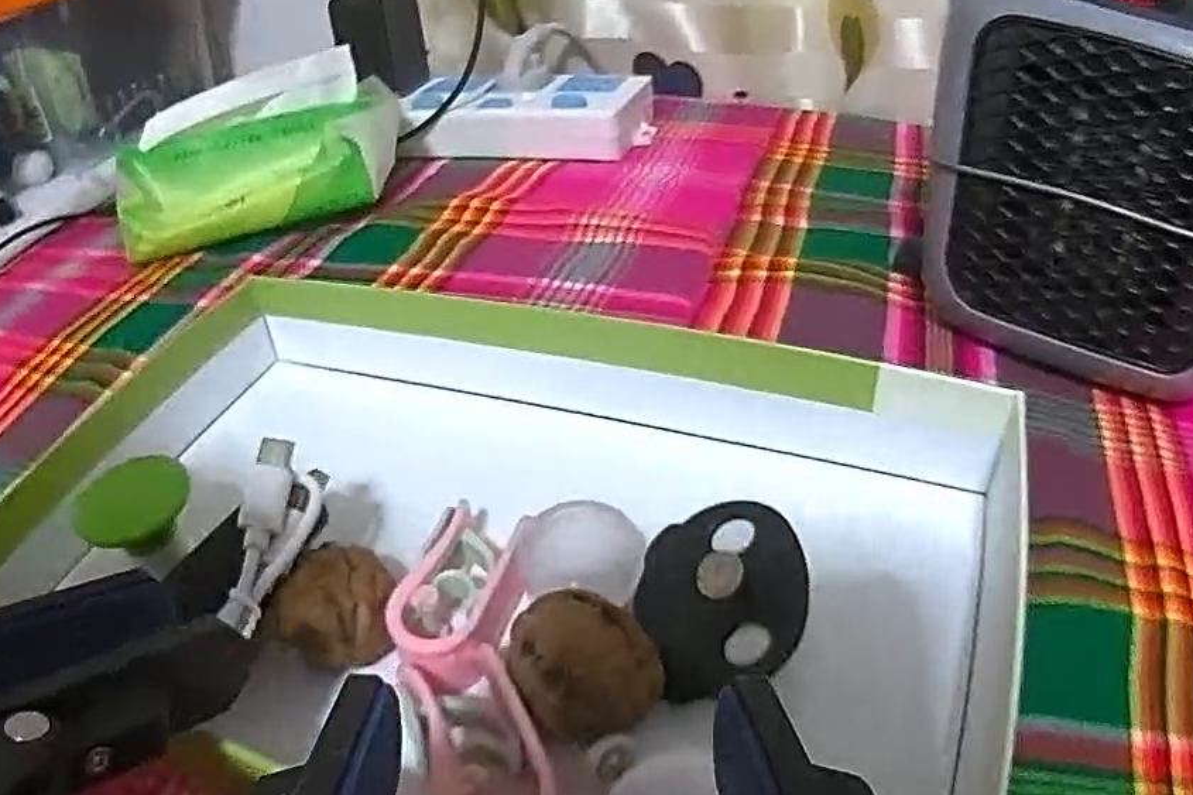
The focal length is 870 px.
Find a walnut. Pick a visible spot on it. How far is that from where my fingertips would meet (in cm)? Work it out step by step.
Where the fingertips would meet: pixel (556, 719), depth: about 12.9 cm
Walnut: pixel (588, 643), depth: about 16.7 cm
Ahead = object depth - fingertip depth = 16.7 - 12.9 = 3.8 cm
Right of the fingertips: about 0.6 cm
Down from the fingertips: about -0.5 cm
Straight-line distance = sqrt(ahead^2 + right^2 + down^2) = sqrt(3.8^2 + 0.6^2 + (-0.5)^2) = 3.9 cm
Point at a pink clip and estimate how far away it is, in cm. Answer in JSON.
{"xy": [479, 650], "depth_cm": 17.7}
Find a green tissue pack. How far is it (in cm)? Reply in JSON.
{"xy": [260, 170], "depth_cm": 38.3}
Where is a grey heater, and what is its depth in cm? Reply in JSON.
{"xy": [1107, 226], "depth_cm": 21.3}
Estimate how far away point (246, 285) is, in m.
0.279
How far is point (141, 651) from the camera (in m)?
0.128
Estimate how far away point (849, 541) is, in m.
0.210
